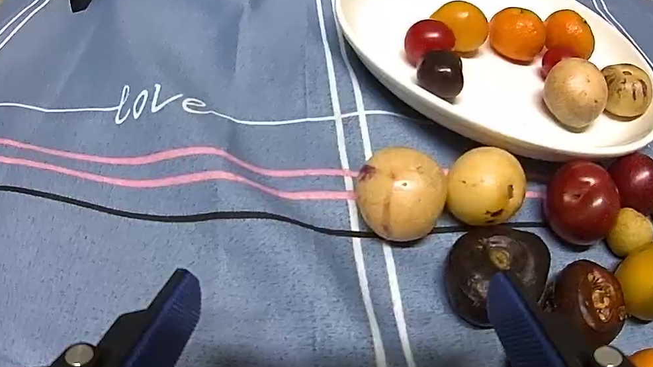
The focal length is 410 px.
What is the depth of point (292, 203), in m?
0.19
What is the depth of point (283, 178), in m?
0.20
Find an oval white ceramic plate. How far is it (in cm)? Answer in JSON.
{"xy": [380, 0], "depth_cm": 29.9}
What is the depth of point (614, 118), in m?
0.24
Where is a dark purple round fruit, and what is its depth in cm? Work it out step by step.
Position in the image: (439, 71)
Opposite edges: (420, 61), (463, 83)
Size in the image = sqrt((463 - 420)^2 + (83 - 61)^2) = 48 px
Actual size ≈ 2.8 cm
Depth = focal length * actual size / size in the image = 410 * 2.8 / 48 = 23.9 cm
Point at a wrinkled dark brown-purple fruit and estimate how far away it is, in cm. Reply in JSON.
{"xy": [491, 250], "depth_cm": 15.7}
